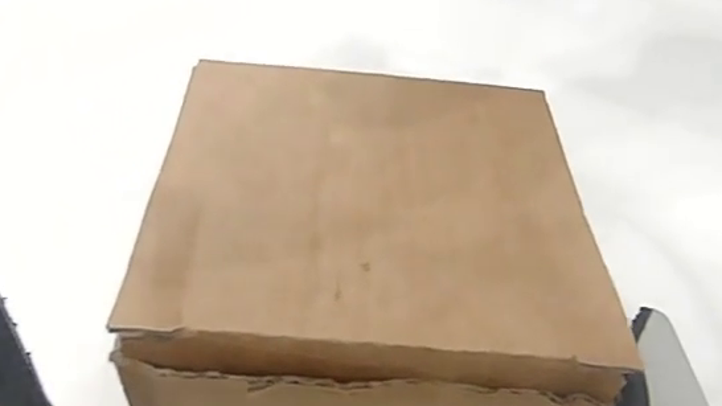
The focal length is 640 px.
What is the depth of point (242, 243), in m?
0.105
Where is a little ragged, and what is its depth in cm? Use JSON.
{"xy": [364, 298], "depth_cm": 9.9}
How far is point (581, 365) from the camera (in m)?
0.095
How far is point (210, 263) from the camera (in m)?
0.102
